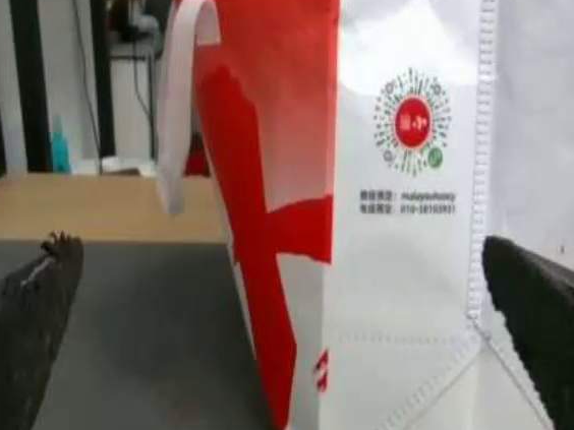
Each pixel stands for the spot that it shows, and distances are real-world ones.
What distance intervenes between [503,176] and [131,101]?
1796 millimetres

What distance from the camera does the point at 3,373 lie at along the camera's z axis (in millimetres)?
86

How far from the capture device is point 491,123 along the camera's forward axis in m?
0.295

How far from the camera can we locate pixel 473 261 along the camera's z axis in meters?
0.307

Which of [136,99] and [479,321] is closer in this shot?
[479,321]

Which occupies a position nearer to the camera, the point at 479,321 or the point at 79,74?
the point at 479,321

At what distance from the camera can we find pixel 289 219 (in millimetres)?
309

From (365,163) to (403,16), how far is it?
0.063m

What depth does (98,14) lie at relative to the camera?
1.435m

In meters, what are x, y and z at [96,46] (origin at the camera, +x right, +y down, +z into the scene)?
(-0.566, -0.374, 1.448)

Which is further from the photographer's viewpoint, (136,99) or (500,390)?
(136,99)

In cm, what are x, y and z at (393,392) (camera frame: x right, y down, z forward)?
(6.9, 8.8, 32.4)

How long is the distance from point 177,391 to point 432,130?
0.896 ft

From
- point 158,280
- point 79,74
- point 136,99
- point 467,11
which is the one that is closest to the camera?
point 467,11

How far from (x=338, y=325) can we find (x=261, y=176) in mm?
86

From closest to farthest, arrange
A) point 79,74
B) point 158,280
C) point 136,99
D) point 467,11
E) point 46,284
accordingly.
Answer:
point 46,284, point 467,11, point 158,280, point 79,74, point 136,99

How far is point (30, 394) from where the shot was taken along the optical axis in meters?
0.095

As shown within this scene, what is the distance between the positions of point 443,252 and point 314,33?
0.406 feet

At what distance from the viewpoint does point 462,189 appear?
298 mm

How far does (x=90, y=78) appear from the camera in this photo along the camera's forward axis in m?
1.467

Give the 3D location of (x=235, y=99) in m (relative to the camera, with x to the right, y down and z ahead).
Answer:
(-0.033, -0.055, 0.318)

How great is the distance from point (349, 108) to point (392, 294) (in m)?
0.090

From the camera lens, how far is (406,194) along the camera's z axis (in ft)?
0.969
